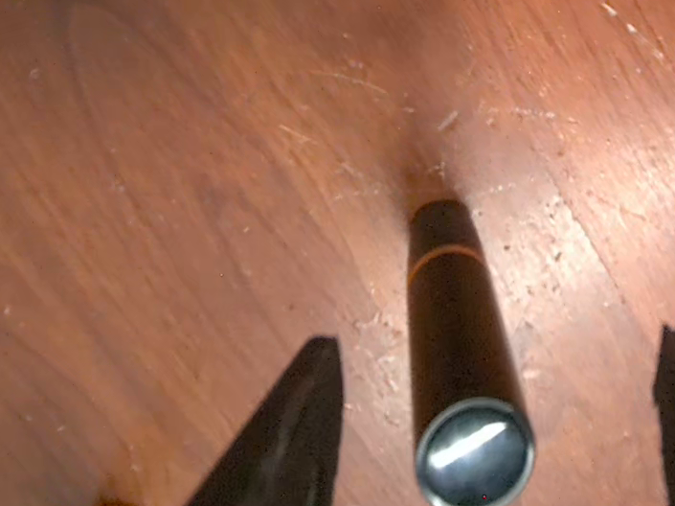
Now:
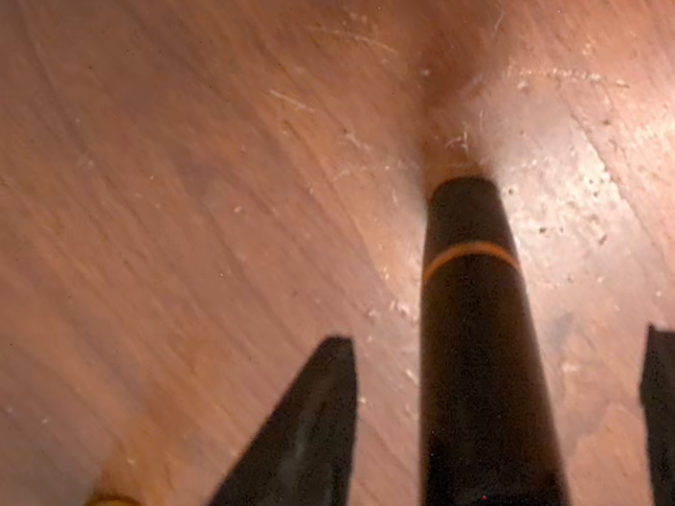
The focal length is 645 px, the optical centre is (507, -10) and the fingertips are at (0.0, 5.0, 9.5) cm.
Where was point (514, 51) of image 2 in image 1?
[484, 92]
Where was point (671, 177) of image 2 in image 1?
[615, 201]
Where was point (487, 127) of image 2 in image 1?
[461, 158]
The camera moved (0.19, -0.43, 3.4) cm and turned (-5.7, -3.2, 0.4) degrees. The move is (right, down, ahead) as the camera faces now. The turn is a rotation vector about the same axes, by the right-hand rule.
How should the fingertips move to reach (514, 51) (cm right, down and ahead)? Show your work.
Match in image 1: (484, 92)
Lens distortion: small, but non-square pixels can throw off triangulation
Depth ≈ 14.9 cm
Right of the camera = (x - centre x) · depth / focal length = (514 - 507) · 14.9 / 645 = 0.2 cm
Down from the camera = (y - centre y) · depth / focal length = (51 - (-10)) · 14.9 / 645 = 1.4 cm
From the fingertips = (right, down, depth) - fingertips = (0.2, 1.4, 14.9) - (0.0, 5.0, 9.5) = (0.2, -3.6, 5.4) cm
If I closed now, would that point be between the fingertips? no
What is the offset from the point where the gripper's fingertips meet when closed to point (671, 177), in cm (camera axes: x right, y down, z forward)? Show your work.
Match in image 1: (615, 201)
Lens distortion: small, but non-square pixels can throw off triangulation
Depth ≈ 15.9 cm
Right of the camera ≈ 4.1 cm
Down from the camera ≈ 4.3 cm
From the fingertips = (right, down, depth) - fingertips = (4.1, 4.3, 15.9) - (0.0, 5.0, 9.5) = (4.1, -0.7, 6.4) cm
If I closed now, would that point be between the fingertips? no
